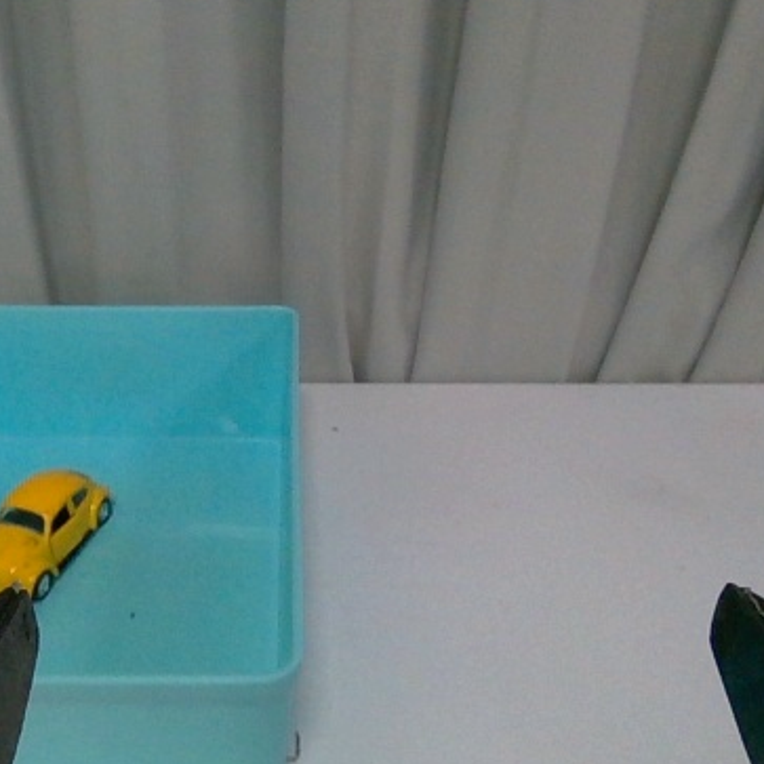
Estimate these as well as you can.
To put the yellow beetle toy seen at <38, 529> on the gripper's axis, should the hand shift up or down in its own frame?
Shift down.
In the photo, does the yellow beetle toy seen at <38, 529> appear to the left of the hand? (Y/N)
Y
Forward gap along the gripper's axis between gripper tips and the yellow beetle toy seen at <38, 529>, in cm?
Roughly 28.3 centimeters ahead of the tips.
